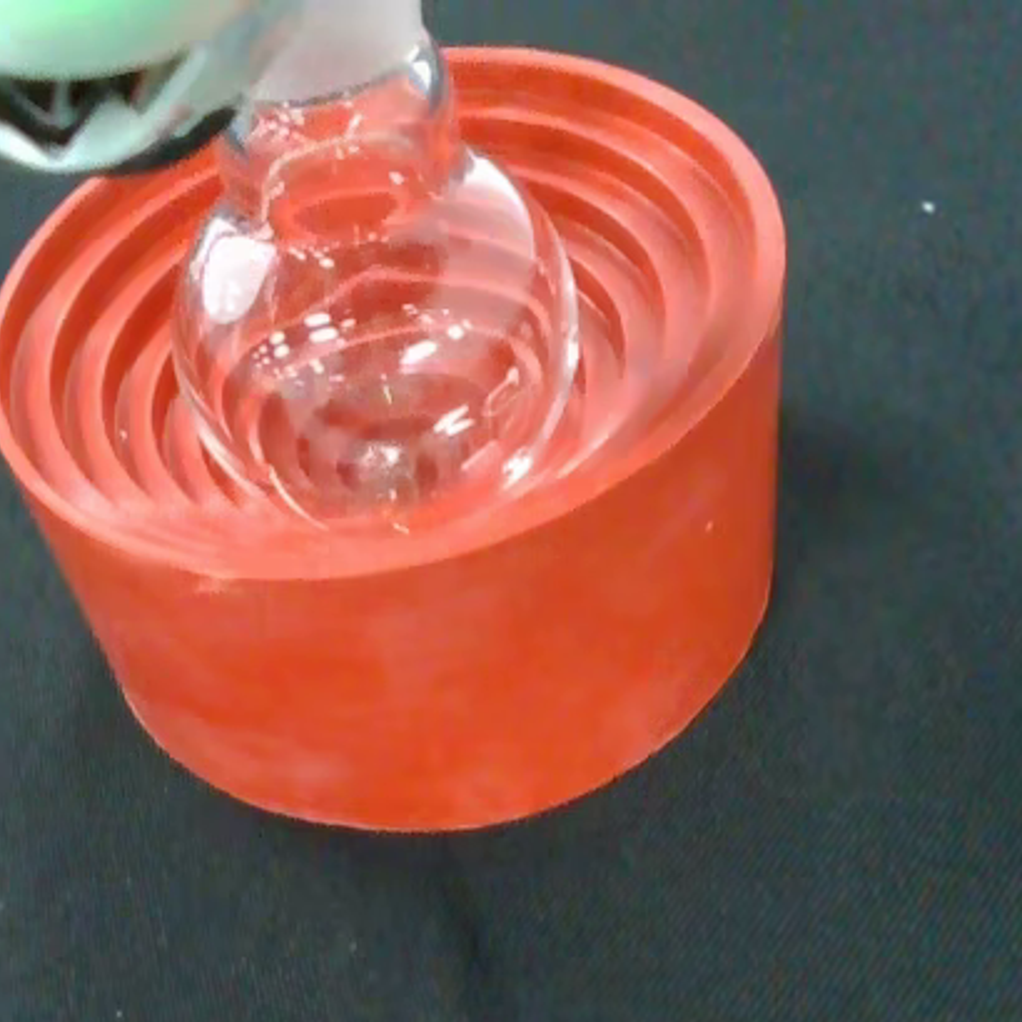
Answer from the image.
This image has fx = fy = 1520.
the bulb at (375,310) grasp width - 4.7 centimetres
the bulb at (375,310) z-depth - 17.1 centimetres
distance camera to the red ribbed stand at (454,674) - 16.2 centimetres
